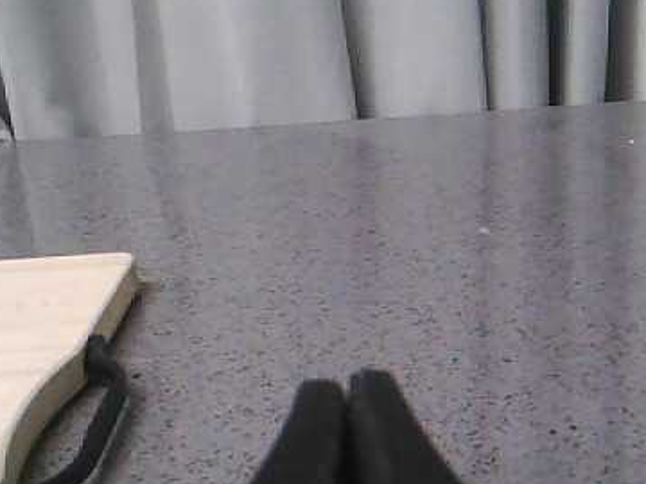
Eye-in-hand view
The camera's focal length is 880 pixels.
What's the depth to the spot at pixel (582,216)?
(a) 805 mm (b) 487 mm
b
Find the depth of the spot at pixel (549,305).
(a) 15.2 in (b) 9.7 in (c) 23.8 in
a
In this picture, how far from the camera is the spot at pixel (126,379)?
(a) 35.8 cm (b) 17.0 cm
a
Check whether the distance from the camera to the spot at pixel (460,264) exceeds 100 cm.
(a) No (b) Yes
a
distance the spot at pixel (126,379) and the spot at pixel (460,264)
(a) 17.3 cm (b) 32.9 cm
a
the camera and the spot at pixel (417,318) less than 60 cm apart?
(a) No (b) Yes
b
